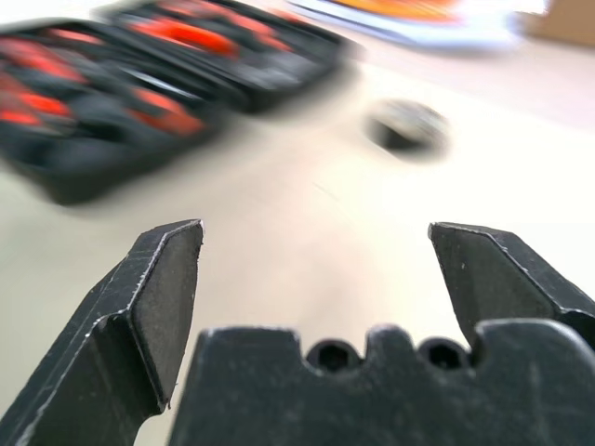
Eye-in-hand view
The estimated depth of the surface at (203, 35) from the camera is 320 mm.
The estimated depth of the surface at (439, 14) from the camera is 431 mm.
The estimated depth of the surface at (213, 42) from the camera is 318 mm.
The estimated depth of the surface at (198, 14) from the camera is 372 mm.
